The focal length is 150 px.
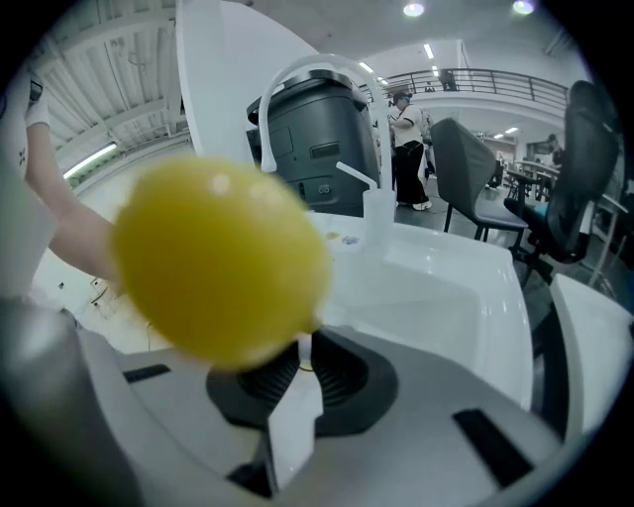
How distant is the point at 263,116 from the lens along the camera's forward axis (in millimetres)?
202

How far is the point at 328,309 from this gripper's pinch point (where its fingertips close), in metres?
0.286

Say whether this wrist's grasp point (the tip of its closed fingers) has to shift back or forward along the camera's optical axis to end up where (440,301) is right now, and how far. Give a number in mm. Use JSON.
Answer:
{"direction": "forward", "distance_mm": 86}

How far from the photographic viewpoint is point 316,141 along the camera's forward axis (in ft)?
1.736

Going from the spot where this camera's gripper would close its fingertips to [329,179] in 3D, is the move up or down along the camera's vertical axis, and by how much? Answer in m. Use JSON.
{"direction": "up", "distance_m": 0.364}

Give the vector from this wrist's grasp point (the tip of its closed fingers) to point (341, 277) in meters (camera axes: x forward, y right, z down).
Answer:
(0.240, 0.082, 0.007)

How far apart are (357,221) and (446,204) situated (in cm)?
214.5

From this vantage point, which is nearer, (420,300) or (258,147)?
(420,300)

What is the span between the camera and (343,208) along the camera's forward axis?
64.0cm

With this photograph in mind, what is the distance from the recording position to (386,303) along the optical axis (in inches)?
10.77

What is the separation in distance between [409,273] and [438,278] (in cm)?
4.8

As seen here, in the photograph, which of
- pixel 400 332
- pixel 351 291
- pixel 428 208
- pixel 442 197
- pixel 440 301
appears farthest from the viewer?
pixel 428 208

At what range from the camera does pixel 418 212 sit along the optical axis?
5.230ft

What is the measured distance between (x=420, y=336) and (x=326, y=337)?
0.271 meters

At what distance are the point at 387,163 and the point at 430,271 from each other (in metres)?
0.183

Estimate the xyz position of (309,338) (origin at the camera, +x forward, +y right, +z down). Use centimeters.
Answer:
(9.3, 0.0, 5.8)

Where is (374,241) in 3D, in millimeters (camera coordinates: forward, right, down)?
(266, 123, -21)

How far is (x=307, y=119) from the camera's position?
0.491 m

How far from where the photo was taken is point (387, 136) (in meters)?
0.174

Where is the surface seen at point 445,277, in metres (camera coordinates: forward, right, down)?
(0.182, 0.209, 0.039)

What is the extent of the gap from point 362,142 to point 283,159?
1.195ft

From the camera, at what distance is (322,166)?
1.907 ft

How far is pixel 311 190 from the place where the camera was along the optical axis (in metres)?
0.665

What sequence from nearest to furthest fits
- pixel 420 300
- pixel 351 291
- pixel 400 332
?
pixel 420 300, pixel 400 332, pixel 351 291

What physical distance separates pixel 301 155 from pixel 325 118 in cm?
18.7

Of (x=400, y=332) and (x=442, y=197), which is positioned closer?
(x=400, y=332)

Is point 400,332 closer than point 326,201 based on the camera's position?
Yes
